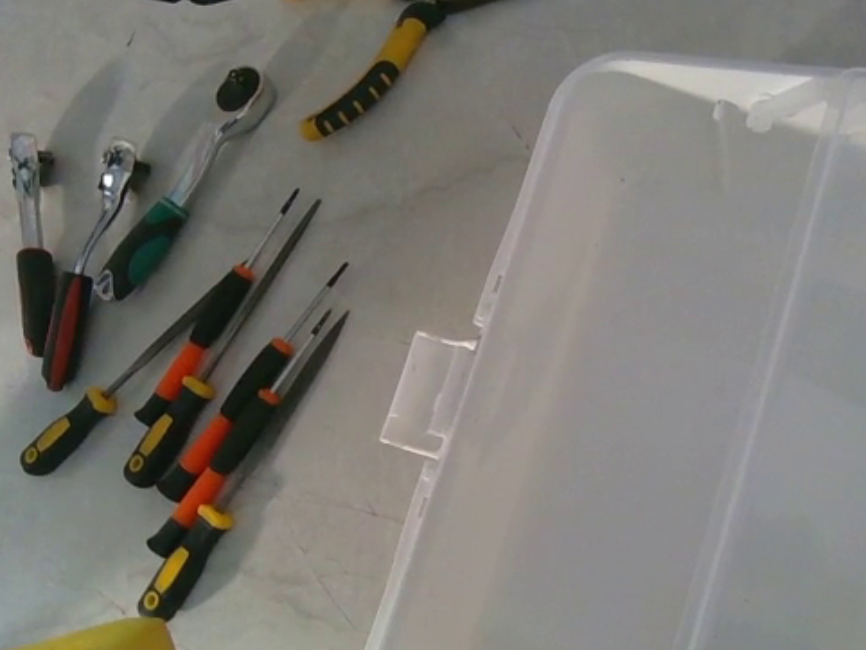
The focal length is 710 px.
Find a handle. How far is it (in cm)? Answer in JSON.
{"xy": [61, 439], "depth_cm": 37.7}
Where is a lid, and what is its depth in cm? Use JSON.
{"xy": [703, 440], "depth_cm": 27.8}
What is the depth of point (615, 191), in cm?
31.7
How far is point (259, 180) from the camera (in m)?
0.388
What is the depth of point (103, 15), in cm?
46.8
